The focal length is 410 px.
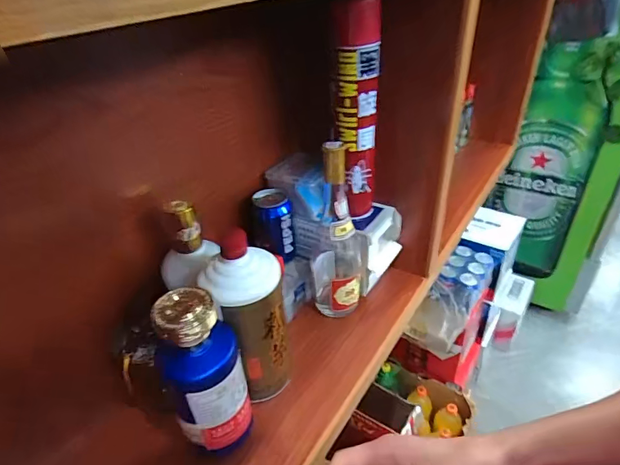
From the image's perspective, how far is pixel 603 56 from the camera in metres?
1.392

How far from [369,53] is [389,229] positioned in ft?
0.896

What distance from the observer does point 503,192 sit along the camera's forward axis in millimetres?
1788

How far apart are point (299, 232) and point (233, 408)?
1.064 feet

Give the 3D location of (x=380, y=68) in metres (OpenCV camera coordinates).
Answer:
(0.091, -0.211, 0.537)

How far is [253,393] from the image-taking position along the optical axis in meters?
0.514

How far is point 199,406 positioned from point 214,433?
0.052 meters

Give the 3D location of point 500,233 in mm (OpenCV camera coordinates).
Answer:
(684, 6, 1484)

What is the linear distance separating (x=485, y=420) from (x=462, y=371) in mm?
296

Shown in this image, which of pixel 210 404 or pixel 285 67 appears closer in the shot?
pixel 210 404

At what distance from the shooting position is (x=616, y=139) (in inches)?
60.03

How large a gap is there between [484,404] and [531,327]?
48.8cm

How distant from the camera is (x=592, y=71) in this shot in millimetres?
1428

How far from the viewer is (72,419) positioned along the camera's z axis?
492 millimetres

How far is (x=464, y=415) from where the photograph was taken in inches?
51.65

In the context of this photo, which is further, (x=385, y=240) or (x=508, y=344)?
(x=508, y=344)

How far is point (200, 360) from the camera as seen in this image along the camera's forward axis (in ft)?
1.286

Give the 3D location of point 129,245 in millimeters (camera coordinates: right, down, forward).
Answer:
(-221, 16, 498)

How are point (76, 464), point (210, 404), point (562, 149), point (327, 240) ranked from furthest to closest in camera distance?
point (562, 149), point (327, 240), point (76, 464), point (210, 404)

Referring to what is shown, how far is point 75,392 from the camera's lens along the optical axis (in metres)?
0.499

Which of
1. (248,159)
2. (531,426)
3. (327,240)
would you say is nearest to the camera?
(531,426)

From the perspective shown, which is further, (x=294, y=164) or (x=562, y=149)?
(x=562, y=149)

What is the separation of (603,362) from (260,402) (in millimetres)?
1877
